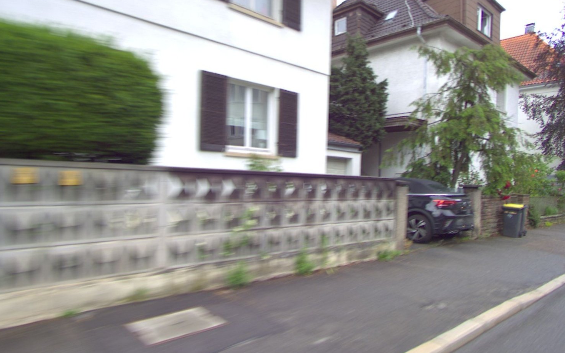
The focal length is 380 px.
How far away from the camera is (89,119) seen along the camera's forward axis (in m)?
3.64

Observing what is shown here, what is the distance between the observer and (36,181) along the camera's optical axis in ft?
11.8

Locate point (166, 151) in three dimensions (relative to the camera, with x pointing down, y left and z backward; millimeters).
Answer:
(-475, 2307, -7485)

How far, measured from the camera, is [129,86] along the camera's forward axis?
392 centimetres

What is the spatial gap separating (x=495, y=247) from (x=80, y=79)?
9207mm

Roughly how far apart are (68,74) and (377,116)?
1263cm

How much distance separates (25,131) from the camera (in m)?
3.28

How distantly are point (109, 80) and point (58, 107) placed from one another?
0.59 m

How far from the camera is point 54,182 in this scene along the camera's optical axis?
3517 mm

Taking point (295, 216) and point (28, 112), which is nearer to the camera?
point (28, 112)

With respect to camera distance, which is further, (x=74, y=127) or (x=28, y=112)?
(x=74, y=127)

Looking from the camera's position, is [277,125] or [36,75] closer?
[36,75]

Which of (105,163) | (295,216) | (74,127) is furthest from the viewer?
(295,216)

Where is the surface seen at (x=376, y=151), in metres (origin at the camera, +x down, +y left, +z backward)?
(-1.07, -4.15, -17.30)

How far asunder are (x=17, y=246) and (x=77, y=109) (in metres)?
1.33

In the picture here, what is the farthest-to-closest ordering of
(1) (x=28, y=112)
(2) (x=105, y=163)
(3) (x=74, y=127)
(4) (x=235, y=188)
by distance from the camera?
(4) (x=235, y=188)
(2) (x=105, y=163)
(3) (x=74, y=127)
(1) (x=28, y=112)

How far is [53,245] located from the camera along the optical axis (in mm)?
3515

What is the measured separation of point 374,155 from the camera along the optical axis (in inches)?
684

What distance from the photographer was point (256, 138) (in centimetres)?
980

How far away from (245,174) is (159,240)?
1.43 meters

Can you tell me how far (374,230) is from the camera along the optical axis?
785 cm

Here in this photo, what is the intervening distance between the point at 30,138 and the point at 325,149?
9592 mm

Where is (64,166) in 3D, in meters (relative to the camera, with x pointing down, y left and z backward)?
(-0.09, 2.10, -3.56)
